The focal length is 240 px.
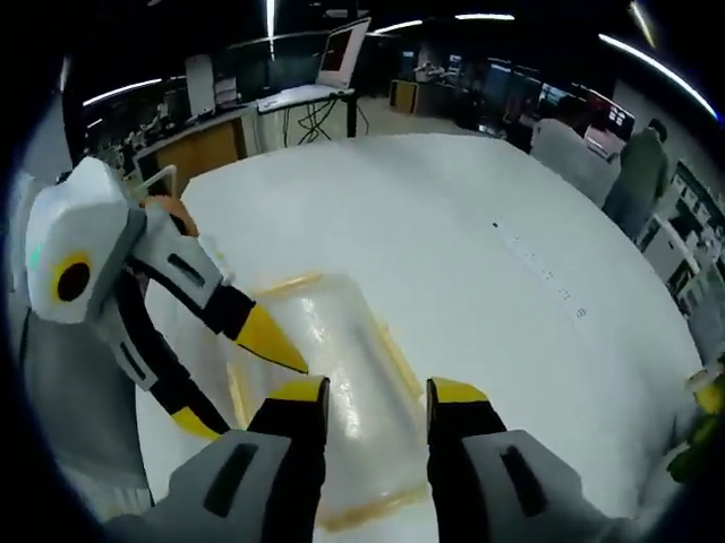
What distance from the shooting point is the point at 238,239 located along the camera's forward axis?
326mm

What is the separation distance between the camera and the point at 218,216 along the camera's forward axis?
1.209ft

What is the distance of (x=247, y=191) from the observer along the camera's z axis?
1.389 ft

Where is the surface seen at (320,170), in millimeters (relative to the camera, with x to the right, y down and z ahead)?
(-112, -229, 479)

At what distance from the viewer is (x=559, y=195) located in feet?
1.703

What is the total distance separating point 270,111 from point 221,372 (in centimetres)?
59.7

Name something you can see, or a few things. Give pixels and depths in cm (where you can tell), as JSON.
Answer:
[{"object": "clear plastic container", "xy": [340, 373]}, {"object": "monitor", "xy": [340, 51]}, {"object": "white table", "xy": [476, 249], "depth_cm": 32.9}, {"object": "person", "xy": [640, 170]}]

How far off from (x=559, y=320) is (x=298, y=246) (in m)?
0.376

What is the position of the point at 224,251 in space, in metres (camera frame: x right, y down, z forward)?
(-0.219, -0.035, 0.308)

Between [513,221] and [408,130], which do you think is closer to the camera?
[513,221]

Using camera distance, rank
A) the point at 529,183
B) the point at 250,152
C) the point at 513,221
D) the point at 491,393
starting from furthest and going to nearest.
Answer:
the point at 250,152 > the point at 529,183 > the point at 513,221 > the point at 491,393

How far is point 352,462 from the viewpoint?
0.508 feet

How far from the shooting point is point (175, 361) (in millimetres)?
101

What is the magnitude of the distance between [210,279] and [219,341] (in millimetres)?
159

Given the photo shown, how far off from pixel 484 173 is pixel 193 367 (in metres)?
0.688

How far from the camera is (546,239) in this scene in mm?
364

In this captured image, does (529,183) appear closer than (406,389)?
No

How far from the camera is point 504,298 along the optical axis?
27.2 centimetres
